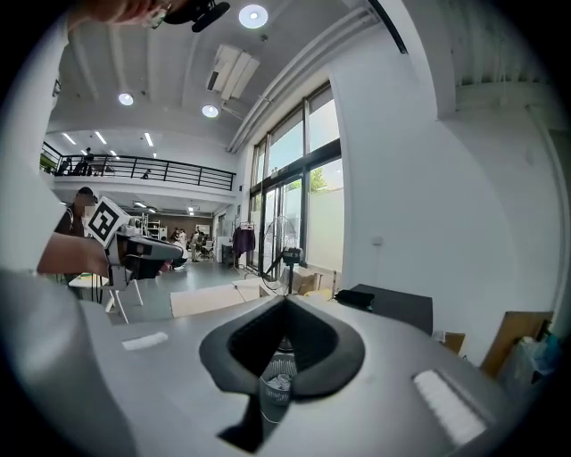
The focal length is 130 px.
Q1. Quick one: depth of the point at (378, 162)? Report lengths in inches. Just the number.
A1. 44.5

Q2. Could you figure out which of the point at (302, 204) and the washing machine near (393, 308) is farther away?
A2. point at (302, 204)

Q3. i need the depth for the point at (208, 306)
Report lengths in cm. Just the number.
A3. 183.4

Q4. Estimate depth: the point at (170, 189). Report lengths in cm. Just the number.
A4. 367.7

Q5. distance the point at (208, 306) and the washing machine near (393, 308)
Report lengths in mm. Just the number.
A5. 2366

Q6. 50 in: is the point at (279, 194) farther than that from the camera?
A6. Yes.

